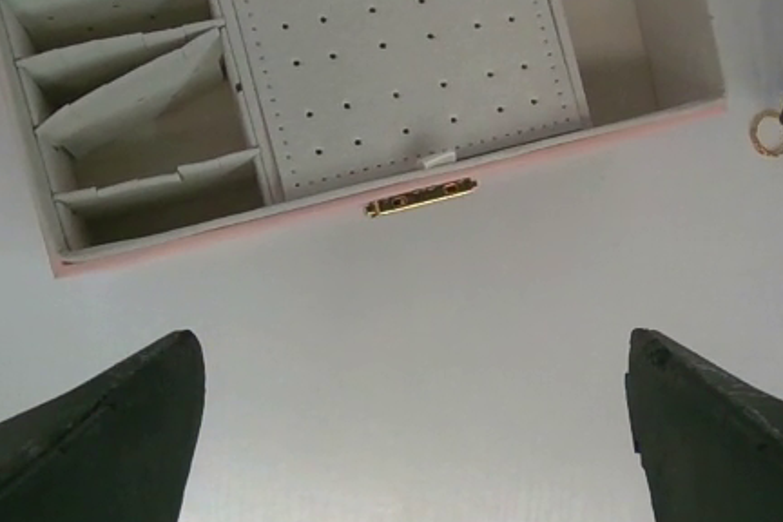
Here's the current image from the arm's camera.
Query: Hey, could you tell me where the gold hinge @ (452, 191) sits relative to the gripper camera? Give me x, y, z in cm, with the axes defined as x right, y down, z forward.
Result: (1.0, -2.2, 25.3)
